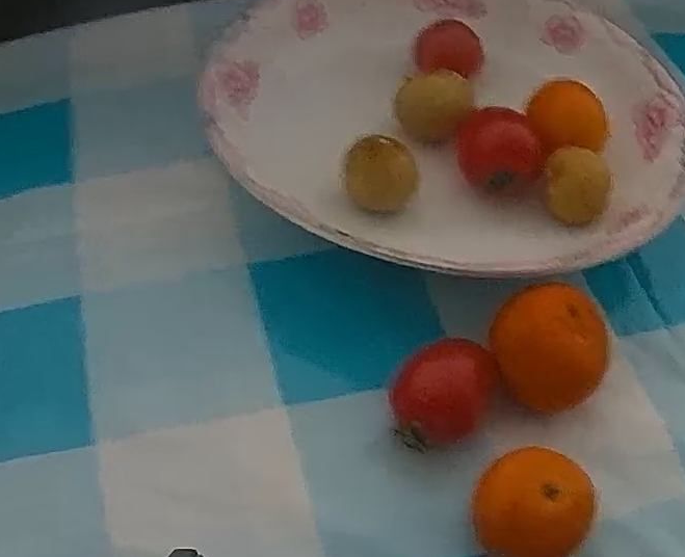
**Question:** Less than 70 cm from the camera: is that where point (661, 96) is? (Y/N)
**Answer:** Y.

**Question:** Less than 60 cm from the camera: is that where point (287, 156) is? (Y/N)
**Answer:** Y.

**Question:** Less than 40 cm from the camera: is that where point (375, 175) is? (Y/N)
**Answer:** Y.

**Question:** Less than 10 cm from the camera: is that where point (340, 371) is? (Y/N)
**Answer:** N.

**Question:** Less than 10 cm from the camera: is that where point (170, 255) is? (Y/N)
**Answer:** N.

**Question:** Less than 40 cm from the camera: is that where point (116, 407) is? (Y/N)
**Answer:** Y.

